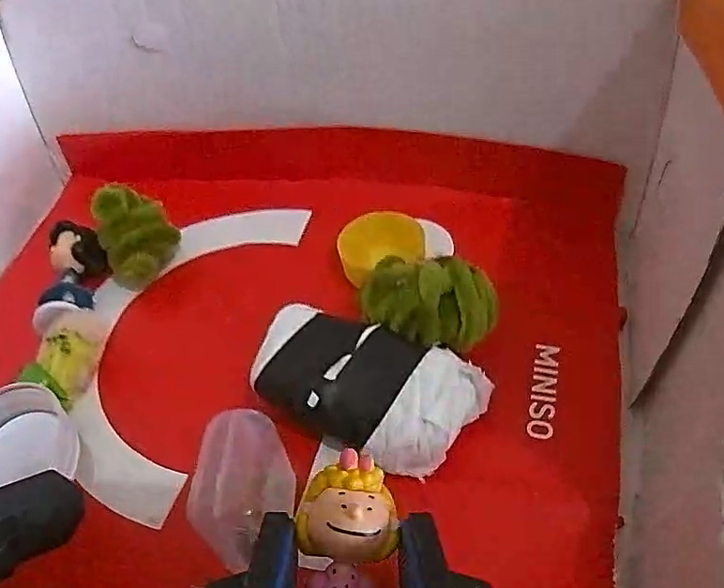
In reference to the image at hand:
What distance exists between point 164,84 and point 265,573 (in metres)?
0.206

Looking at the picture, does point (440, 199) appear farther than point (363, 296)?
Yes

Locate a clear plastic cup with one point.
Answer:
(241, 485)

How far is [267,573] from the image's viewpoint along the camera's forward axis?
90 millimetres

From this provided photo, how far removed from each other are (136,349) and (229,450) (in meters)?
0.083

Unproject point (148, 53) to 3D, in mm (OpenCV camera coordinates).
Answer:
(-87, -103, 217)

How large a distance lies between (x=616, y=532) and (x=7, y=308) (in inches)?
9.48

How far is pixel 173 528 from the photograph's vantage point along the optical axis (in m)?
0.142

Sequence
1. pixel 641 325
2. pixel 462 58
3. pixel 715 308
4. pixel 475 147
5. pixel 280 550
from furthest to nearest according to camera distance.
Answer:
1. pixel 475 147
2. pixel 462 58
3. pixel 641 325
4. pixel 715 308
5. pixel 280 550

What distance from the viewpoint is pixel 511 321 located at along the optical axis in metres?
0.185

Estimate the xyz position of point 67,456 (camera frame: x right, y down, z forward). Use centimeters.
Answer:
(-7.4, 3.9, 12.8)

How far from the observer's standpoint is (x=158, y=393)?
17.7cm

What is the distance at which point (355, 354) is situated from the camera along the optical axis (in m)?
0.154

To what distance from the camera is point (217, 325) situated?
19.6cm

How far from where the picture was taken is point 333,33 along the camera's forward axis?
197mm

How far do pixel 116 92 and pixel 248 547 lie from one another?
20.5 centimetres

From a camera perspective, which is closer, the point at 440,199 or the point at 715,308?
the point at 715,308

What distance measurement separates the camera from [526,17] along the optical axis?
0.172 metres
